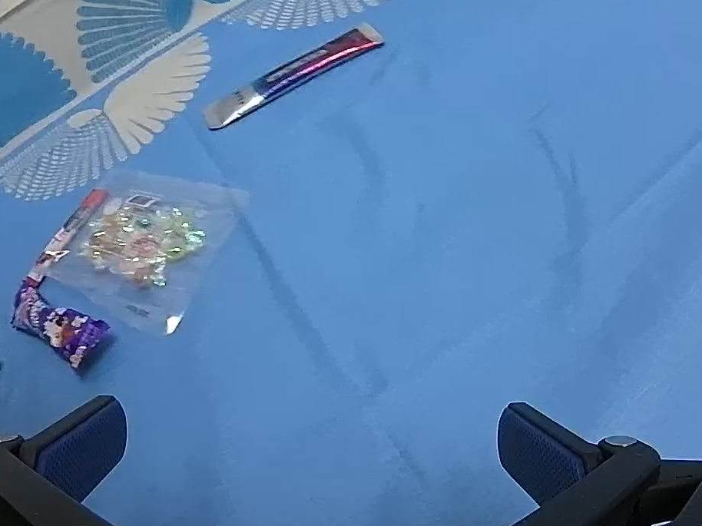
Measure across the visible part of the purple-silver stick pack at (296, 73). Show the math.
Real size ≈ 16.3 cm
Opposite edges: (206, 122), (376, 31)
Size in pixels = √((376 - 206)² + (122 - 31)²) = 193 px
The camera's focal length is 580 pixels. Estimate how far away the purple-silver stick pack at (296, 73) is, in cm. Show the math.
Depth = focal length · real size / size in pixels = 580 · 16.3 / 193 = 49.0 cm
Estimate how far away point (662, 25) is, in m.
0.341
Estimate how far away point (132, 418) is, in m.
0.311
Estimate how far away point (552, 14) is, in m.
0.395
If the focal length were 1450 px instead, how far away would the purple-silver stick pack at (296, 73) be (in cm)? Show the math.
Depth = focal length · real size / size in pixels = 1450 · 16.3 / 193 = 122.5 cm
